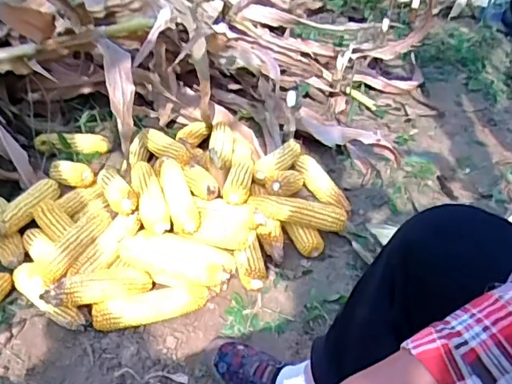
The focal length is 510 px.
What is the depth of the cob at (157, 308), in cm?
90.0
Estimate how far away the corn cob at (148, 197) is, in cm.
103.6
